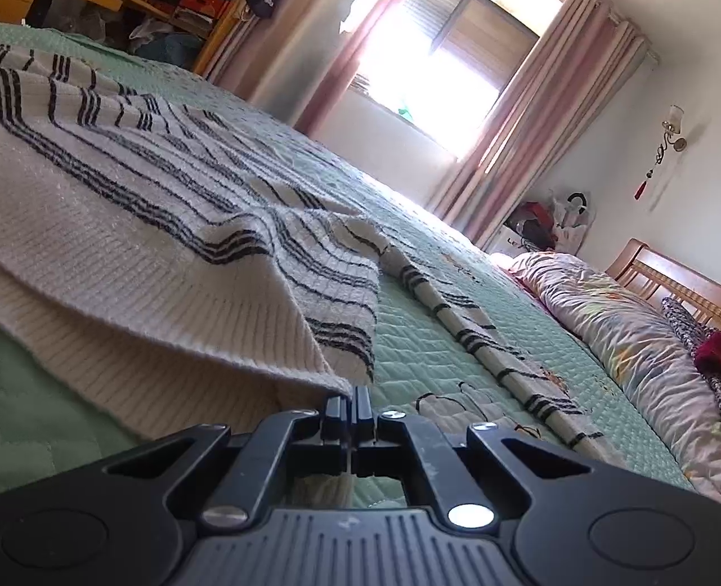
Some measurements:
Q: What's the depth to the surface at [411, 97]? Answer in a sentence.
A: The z-distance from the camera to the surface at [411, 97] is 2.52 meters.
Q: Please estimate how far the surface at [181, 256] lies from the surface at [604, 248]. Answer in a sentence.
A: distance from the surface at [181, 256] to the surface at [604, 248] is roughly 2.47 meters
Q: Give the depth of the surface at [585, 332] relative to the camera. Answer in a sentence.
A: The camera sees the surface at [585, 332] at a depth of 1.06 meters.
